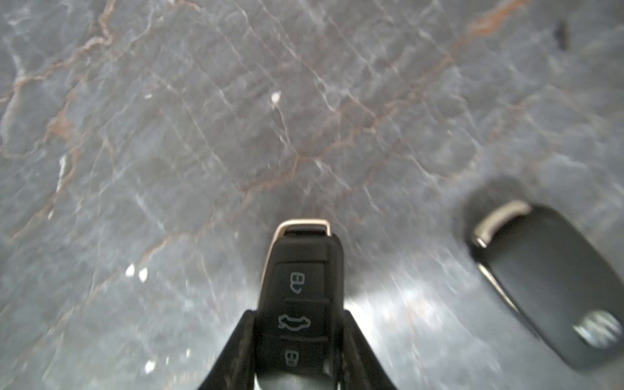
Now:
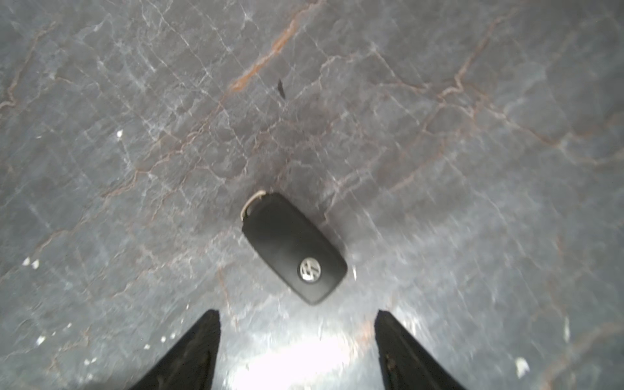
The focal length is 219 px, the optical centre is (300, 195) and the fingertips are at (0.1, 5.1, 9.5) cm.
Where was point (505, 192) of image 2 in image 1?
out of view
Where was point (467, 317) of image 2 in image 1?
out of view
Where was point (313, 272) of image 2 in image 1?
[606, 334]
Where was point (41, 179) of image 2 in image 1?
[152, 160]
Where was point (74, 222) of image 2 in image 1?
[199, 223]
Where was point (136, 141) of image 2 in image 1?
[301, 110]
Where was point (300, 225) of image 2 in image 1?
[595, 263]
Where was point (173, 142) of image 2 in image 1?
[361, 115]
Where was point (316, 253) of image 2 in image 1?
[615, 308]
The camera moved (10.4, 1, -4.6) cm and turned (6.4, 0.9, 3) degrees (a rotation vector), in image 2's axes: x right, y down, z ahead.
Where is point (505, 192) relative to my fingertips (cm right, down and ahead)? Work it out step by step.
Same point in image 1: out of view, so can't triangulate
Depth ≈ 12.8 cm
Right of the camera = (x - centre x) × depth / focal length = (505 - 300) × 12.8 / 219 = 12.0 cm
Down from the camera = (y - centre y) × depth / focal length = (192 - 195) × 12.8 / 219 = -0.2 cm
From the fingertips = (right, down, depth) - fingertips = (12.0, -0.2, 12.8) - (0.1, 5.1, 9.5) = (11.9, -5.3, 3.3) cm
If I closed now, would that point be between the fingertips? no
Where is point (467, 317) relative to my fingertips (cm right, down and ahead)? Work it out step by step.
Same point in image 1: out of view, so can't triangulate
Depth ≈ 13.4 cm
Right of the camera ≈ 10.3 cm
Down from the camera ≈ 7.0 cm
From the fingertips = (right, down, depth) - fingertips = (10.3, 7.0, 13.4) - (0.1, 5.1, 9.5) = (10.2, 1.9, 3.9) cm
If I closed now, would that point be between the fingertips? no
